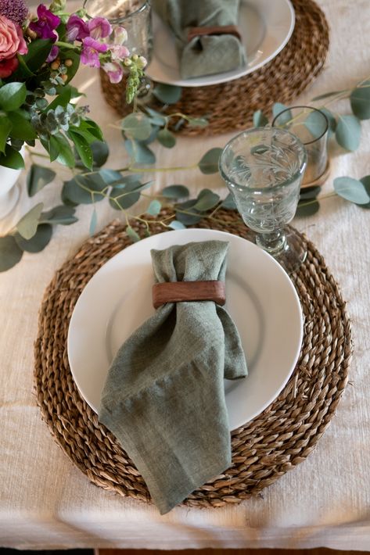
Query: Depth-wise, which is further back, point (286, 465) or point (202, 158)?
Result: point (202, 158)
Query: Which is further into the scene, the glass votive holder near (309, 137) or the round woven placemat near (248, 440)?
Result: glass votive holder
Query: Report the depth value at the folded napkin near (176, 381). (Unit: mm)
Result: 984
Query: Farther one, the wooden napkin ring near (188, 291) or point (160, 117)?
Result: point (160, 117)
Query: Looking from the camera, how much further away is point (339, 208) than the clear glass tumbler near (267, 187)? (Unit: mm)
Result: 160
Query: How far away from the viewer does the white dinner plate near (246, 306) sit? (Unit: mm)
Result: 1074
